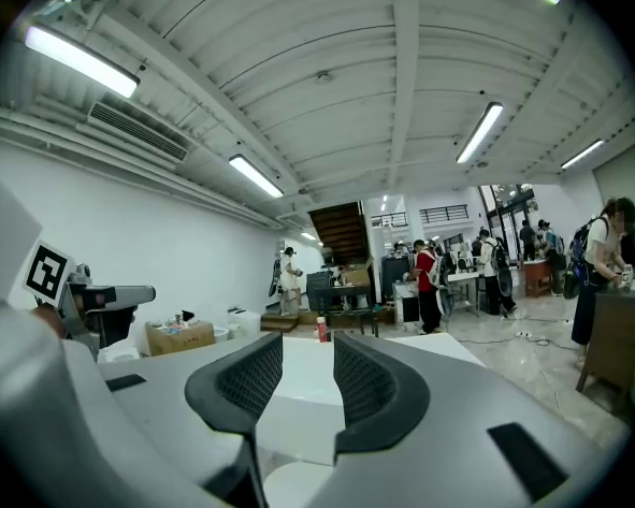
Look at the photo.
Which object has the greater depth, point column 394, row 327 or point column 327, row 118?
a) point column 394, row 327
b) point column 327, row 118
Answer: a
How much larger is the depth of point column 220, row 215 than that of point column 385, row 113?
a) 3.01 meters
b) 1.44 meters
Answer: b
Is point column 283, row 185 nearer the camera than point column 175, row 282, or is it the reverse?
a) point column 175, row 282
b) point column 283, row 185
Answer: a
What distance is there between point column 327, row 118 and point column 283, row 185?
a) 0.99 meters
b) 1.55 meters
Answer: b
